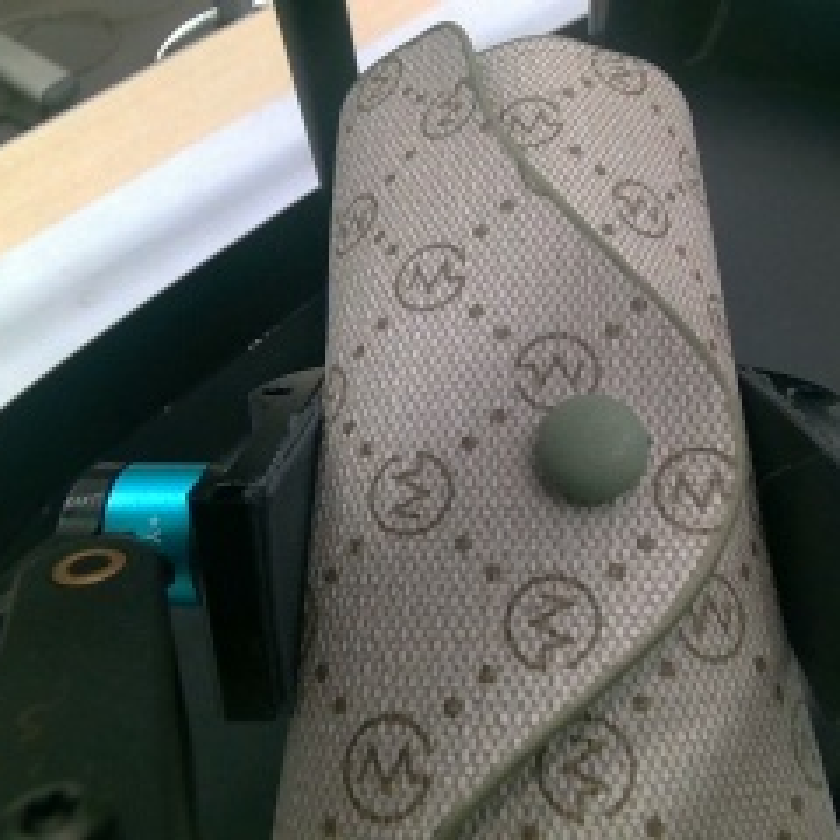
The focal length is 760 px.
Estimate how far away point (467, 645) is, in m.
0.08
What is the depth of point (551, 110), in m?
0.11
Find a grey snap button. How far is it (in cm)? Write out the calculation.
Position in the image: (589, 432)
Opposite edges: (537, 451), (649, 451)
Apparent size = 649 - 537 = 112 px
Physical size ≈ 1.3 cm
Distance from the camera = focal length · physical size / apparent size = 760 · 1.3 / 112 = 8.8 cm
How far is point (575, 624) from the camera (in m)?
0.08
